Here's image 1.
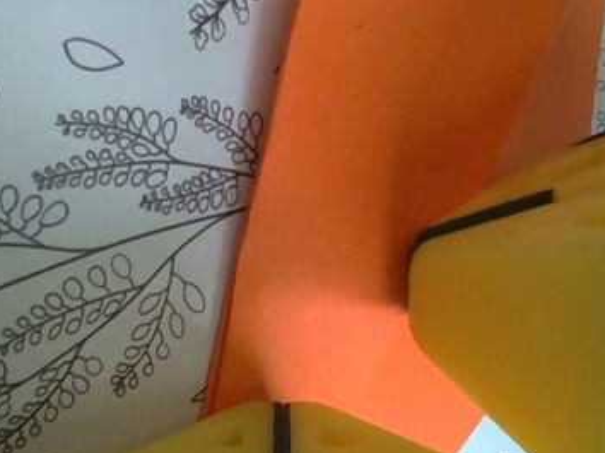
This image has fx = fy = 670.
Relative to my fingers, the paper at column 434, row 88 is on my right.
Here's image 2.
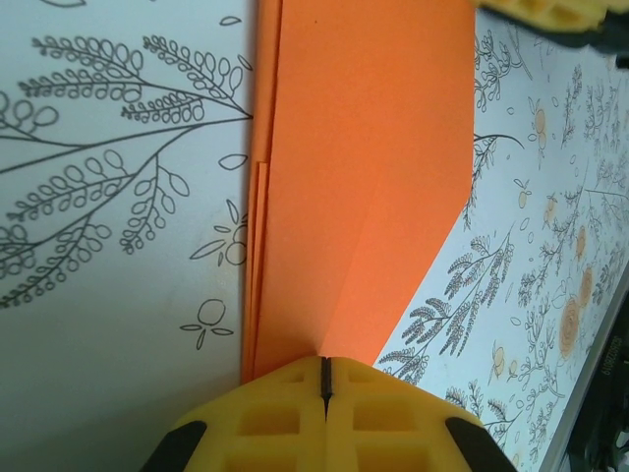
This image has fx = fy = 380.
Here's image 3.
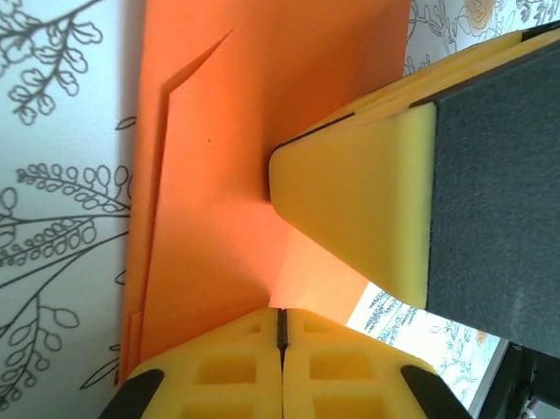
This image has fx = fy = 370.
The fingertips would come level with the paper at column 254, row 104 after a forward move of 12 mm.
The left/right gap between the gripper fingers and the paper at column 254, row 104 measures 6 mm to the left.
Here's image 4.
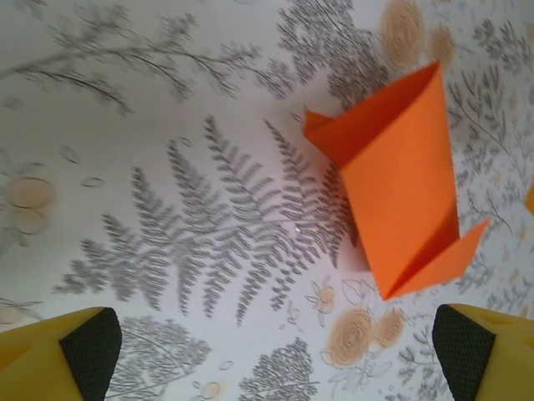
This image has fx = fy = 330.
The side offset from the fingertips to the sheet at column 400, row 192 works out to 65 mm to the right.
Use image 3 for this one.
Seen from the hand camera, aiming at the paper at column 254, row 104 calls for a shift up.
